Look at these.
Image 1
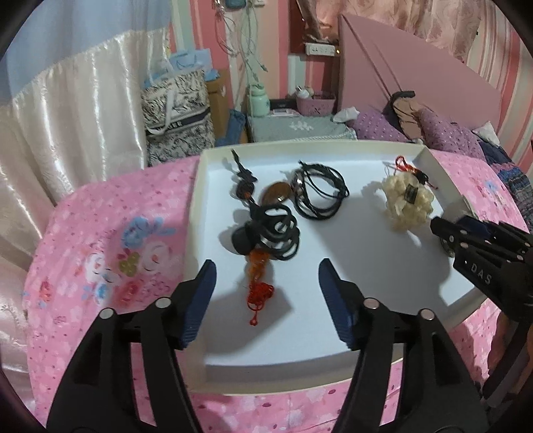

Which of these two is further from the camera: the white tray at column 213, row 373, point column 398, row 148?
I think point column 398, row 148.

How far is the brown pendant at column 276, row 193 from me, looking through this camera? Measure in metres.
0.212 m or so.

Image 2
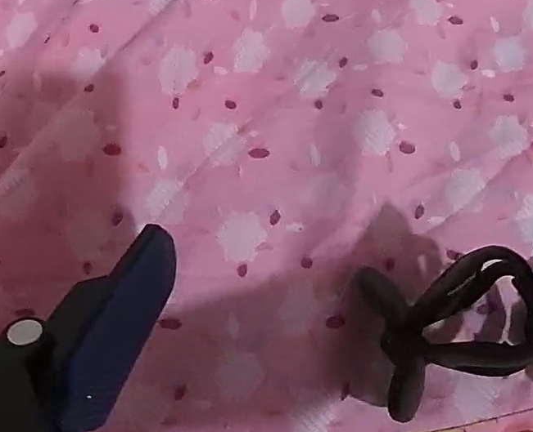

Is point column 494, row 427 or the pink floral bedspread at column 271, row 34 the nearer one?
Going with point column 494, row 427.

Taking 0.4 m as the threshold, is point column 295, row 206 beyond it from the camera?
no

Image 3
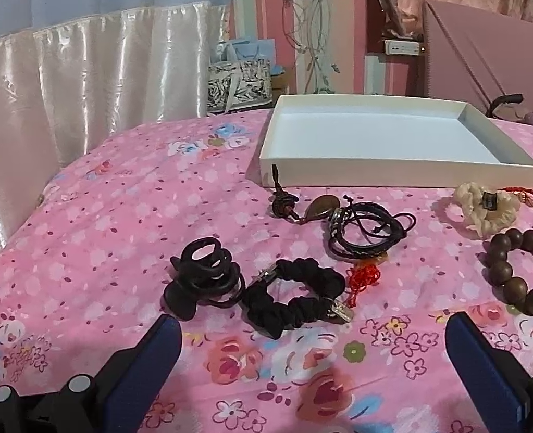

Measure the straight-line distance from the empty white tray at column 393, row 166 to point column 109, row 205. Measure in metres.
approx 0.299 m

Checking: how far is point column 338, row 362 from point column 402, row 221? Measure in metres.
Best guess: 0.150 m.

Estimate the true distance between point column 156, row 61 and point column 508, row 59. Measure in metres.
Around 1.313 m.

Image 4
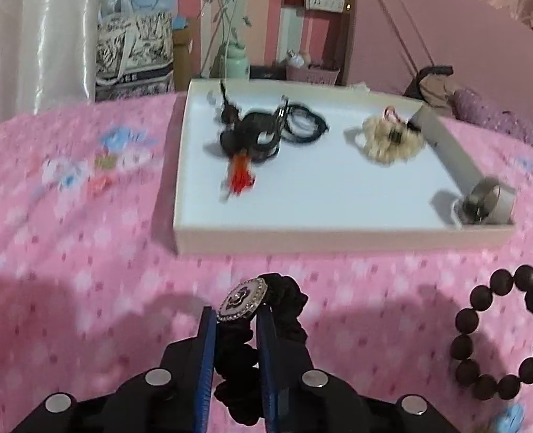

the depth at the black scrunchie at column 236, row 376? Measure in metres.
It's 0.103 m away.

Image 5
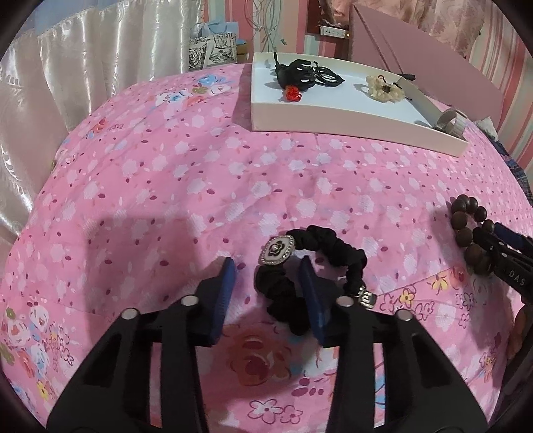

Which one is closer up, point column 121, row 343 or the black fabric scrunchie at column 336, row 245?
Pretty sure it's point column 121, row 343.

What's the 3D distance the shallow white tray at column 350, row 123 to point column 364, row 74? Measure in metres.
Approximately 0.260 m.

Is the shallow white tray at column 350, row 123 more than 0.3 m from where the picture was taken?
no

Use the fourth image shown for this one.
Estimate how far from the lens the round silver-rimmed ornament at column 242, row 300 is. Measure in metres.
The camera is 0.121 m from the round silver-rimmed ornament at column 242, row 300.

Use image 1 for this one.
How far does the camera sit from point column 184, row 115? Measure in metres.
Around 0.555 m.

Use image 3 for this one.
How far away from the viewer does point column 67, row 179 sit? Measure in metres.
About 0.403 m from the camera.

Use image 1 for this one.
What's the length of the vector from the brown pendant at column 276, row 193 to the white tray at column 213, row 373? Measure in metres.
They're about 0.178 m apart.

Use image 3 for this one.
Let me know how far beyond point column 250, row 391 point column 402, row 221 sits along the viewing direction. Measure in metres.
0.107 m farther.

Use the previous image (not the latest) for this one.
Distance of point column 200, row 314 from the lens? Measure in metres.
Close to 0.200 m.

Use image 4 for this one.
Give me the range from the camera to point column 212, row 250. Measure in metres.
Point column 212, row 250 sits about 0.226 m away.

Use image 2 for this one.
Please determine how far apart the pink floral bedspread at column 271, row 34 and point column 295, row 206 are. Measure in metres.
Looks like 0.067 m.

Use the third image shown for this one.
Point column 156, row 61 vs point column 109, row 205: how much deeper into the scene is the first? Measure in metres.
The gap is 0.325 m.

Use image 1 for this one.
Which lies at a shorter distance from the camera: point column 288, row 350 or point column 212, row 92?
The closer one is point column 288, row 350.

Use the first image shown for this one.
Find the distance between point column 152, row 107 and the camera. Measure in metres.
Its depth is about 0.499 m.

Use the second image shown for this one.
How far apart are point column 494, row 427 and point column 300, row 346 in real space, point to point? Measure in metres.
Best guess: 0.065 m.

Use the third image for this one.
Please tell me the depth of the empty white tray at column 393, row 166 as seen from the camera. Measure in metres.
About 0.297 m from the camera.

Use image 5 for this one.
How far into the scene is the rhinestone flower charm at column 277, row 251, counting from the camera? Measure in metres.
The depth is 0.121 m.

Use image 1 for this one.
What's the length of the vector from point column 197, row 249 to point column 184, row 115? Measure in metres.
It's about 0.542 m.

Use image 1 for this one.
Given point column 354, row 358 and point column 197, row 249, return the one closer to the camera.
Point column 354, row 358.

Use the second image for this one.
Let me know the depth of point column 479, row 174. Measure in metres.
Its depth is about 0.159 m.

